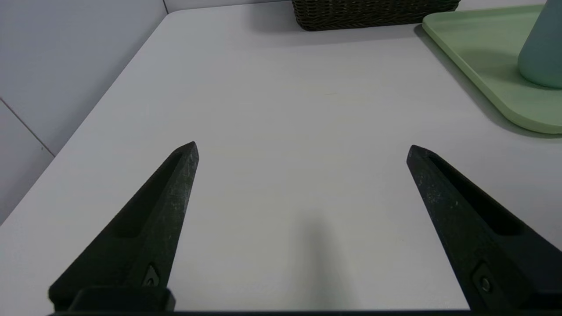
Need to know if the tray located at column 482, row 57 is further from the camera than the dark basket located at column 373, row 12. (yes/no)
No.
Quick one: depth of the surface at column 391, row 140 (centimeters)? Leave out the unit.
24.9
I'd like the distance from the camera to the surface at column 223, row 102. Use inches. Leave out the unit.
12.3
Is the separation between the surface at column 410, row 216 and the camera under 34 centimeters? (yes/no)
Yes.
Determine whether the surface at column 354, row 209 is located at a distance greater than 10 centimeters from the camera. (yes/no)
Yes.
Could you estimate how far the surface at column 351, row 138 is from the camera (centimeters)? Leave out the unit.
25.4
